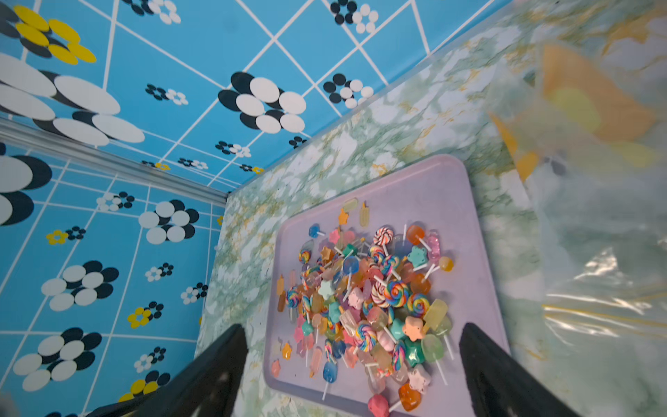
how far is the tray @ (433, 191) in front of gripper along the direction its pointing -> Close to 8.0 inches.
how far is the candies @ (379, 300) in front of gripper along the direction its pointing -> Close to 5.0 inches.
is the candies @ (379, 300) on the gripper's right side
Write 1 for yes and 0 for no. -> 1
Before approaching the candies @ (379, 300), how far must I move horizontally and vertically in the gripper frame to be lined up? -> The gripper should go 1.4 inches to the right and 4.7 inches down.
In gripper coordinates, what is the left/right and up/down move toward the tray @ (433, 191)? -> In the end effector's frame, pointing the fingers straight at the tray @ (433, 191) calls for a shift of 4.2 inches to the right and 1.1 inches down.
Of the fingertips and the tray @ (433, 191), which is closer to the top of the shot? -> The tray @ (433, 191) is closer to the top edge than the fingertips.
